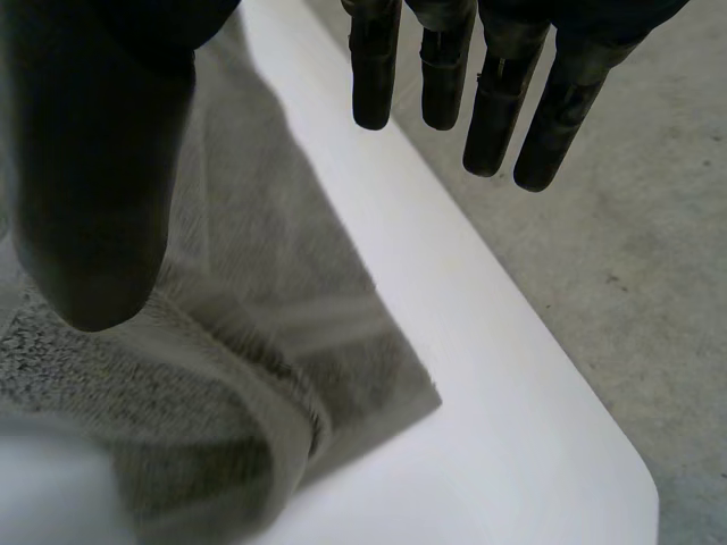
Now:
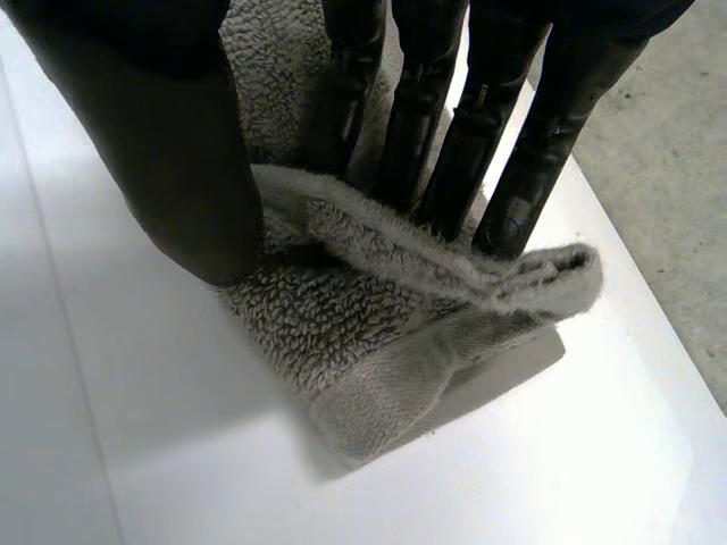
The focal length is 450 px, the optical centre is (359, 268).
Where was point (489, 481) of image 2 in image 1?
[401, 482]
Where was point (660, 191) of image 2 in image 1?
[536, 245]
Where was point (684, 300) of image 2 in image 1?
[567, 327]
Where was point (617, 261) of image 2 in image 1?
[510, 305]
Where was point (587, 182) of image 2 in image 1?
[484, 242]
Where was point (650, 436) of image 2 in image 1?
[532, 438]
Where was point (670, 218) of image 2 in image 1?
[547, 265]
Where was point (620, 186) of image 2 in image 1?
[508, 244]
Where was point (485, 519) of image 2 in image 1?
[399, 504]
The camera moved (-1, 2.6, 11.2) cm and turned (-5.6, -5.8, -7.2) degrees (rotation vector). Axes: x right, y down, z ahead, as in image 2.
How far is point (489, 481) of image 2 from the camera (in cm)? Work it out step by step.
Match in image 1: (401, 482)
Lens distortion: small
Without the rotation = (401, 482) rotated by (5.6, 5.8, 7.2) degrees = (421, 439)
Disparity in x = 421 - 489 = -68 px
Pixels from centre = 421 - 359 = 62 px
Depth = (focal length * move right - pixels from centre * move ahead) / disparity = (450 * (-1) - 62 * 11.2) / (-68) = (-450 - 694.4) / (-68) = -1144.4 / (-68) = 16.8 cm
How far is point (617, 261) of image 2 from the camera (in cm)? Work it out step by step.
Match in image 1: (510, 305)
Lens distortion: small
Without the rotation = (510, 305) rotated by (5.6, 5.8, 7.2) degrees = (558, 284)
Disparity in x = 558 - 617 = -59 px
Pixels from centre = 558 - 359 = 199 px
Depth = (focal length * move right - pixels from centre * move ahead) / disparity = (450 * (-1) - 199 * 11.2) / (-59) = (-450 - 2228.8) / (-59) = -2678.8 / (-59) = 45.4 cm
